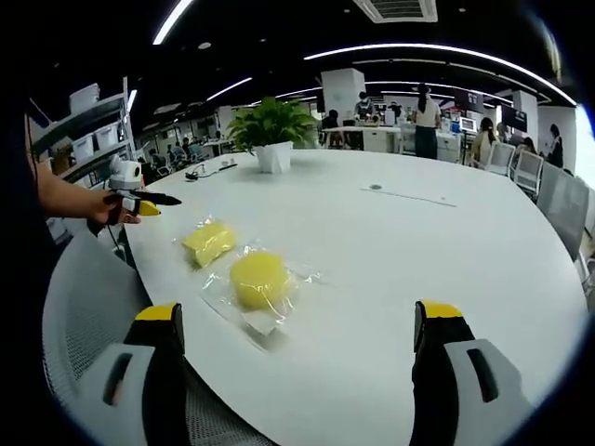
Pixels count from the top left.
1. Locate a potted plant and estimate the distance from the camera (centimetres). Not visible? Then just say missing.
column 271, row 129, 71 centimeters
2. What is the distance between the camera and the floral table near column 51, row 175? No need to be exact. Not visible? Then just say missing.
missing
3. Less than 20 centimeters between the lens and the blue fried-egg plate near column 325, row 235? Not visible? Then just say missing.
missing
